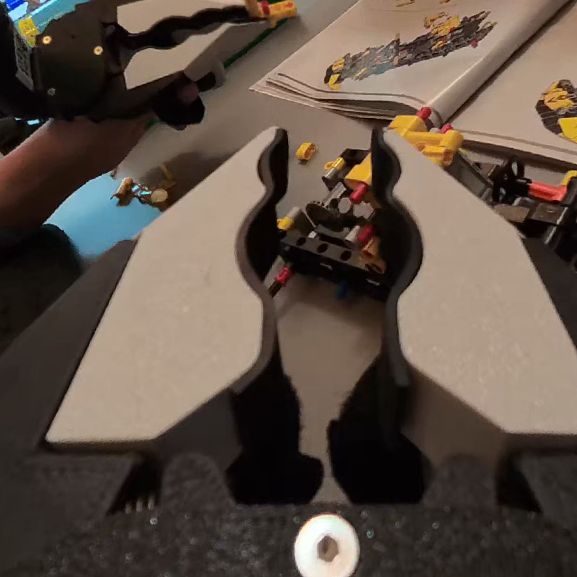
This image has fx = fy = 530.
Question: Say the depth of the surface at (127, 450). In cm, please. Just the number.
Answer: 7.0

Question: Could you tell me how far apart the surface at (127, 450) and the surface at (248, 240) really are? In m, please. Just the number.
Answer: 0.040

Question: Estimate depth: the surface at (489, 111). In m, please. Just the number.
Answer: 0.282

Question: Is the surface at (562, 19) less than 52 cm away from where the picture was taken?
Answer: yes

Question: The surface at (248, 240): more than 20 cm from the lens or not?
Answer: no

